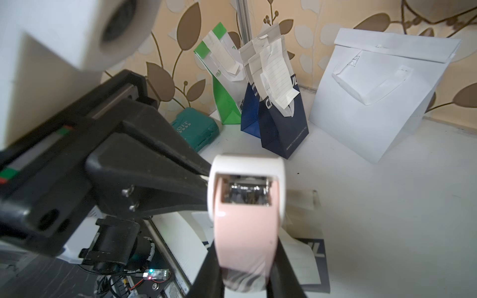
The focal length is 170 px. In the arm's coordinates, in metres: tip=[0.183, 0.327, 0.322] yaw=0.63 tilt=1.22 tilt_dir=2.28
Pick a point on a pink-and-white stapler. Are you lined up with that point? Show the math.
Pink-and-white stapler: pixel (246, 206)
Where the gripper would land if it went straight down: (243, 240)
Gap right in the picture ≈ 0.009 m
Gap up in the picture ≈ 0.001 m
Picture right, in the arm's axes = (cos(yaw), sin(yaw)) = (cos(0.63), sin(0.63)) = (0.808, 0.589)
Picture up, in the arm's axes = (-sin(yaw), cos(yaw)) = (-0.589, 0.808)
Move = gap right × picture right + gap up × picture up = 0.009 × (0.808, 0.589) + 0.001 × (-0.589, 0.808) = (0.007, 0.006) m
Target = tip + move = (0.183, 0.327) + (0.007, 0.006) = (0.190, 0.333) m
Distance to move = √(0.007² + 0.006²) = 0.009 m
Lined up (within 0.02 m)? 0.009 < 0.02, so yes
